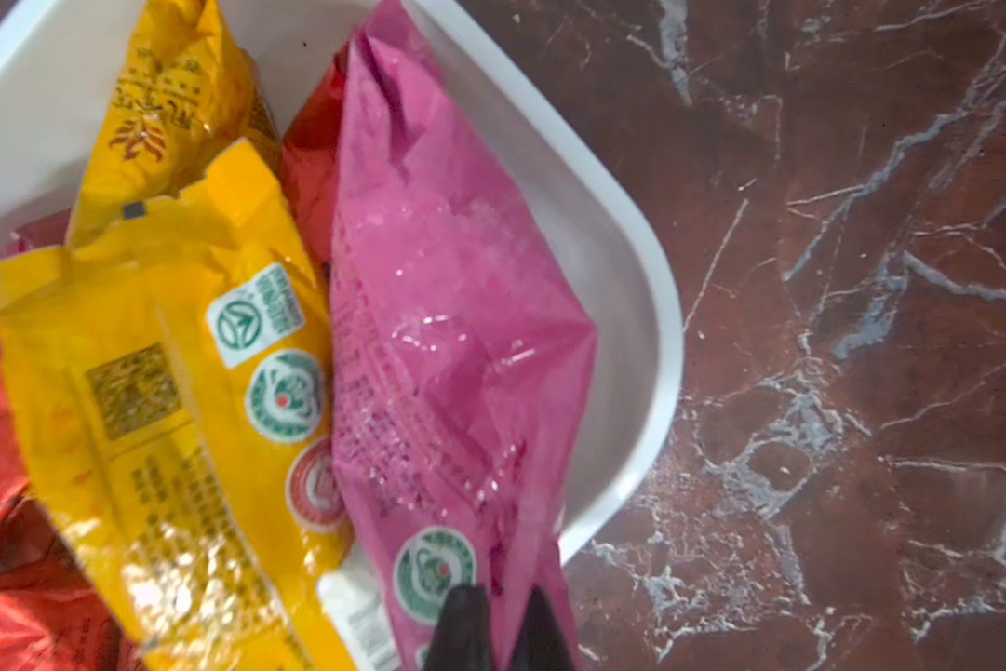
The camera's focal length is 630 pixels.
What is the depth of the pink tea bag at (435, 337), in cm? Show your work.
Actual size ≈ 4.4 cm
Opposite edges: (335, 339), (596, 336)
Apparent size = √((596 - 335)² + (339 - 336)²) = 261 px
Depth = focal length · actual size / apparent size = 630 · 4.4 / 261 = 10.6 cm
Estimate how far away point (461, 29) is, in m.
0.13
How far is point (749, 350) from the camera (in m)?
0.21
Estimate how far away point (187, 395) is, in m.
0.11
